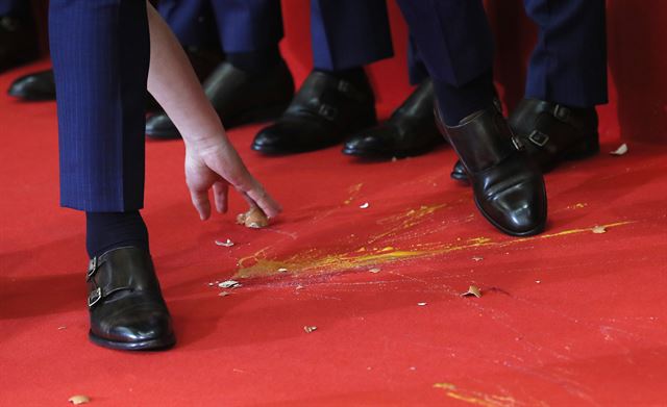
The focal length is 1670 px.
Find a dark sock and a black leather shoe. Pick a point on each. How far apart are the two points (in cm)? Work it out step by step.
Dark sock: at (114, 231), depth ≈ 201.4 cm
Black leather shoe: at (237, 98), depth ≈ 295.4 cm
Gap in the image plane ≈ 23.9 cm
Depth gap = 295.4 - 201.4 = 94.0 cm
Straight-line distance = √(gap in the image plane² + depth gap²) = √(23.9² + 94.0²) = 97.0 cm
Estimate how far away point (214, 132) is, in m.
2.12
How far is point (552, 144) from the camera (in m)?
2.49
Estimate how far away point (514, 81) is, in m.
2.83
